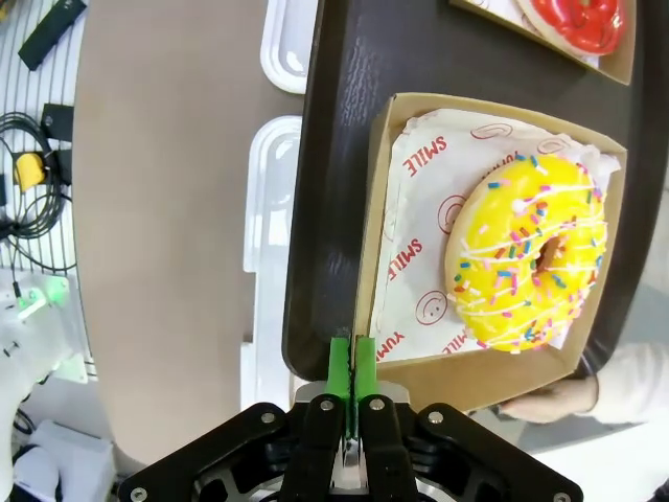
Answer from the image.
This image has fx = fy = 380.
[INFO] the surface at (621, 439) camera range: 71.9 cm
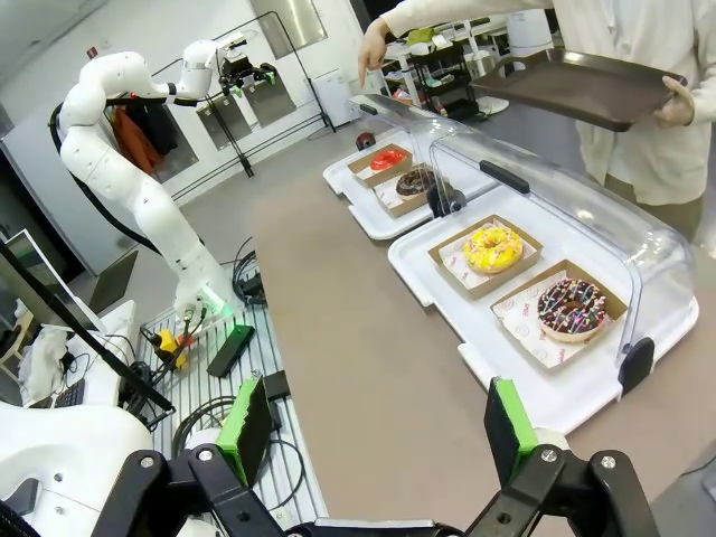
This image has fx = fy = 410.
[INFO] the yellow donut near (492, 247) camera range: 62.4 cm
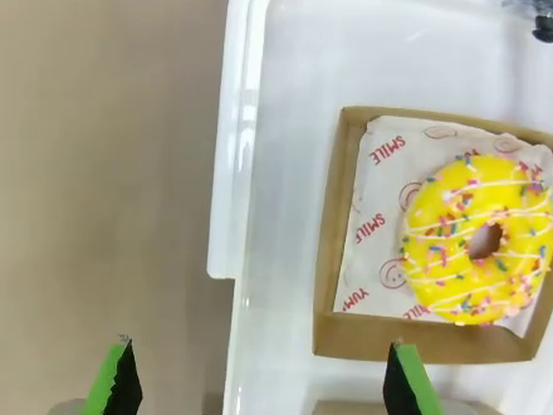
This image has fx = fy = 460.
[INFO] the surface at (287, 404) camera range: 27.7 cm
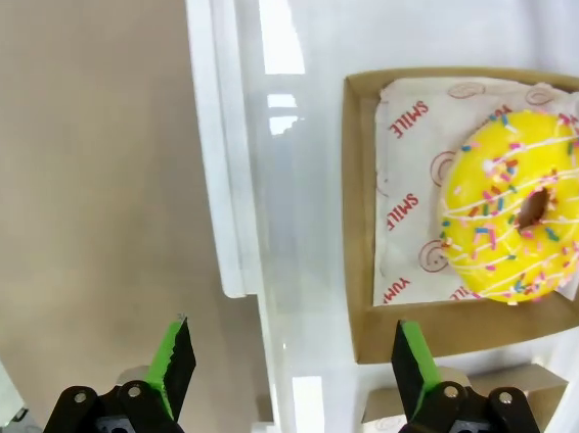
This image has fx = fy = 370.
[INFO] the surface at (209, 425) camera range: 24.3 cm
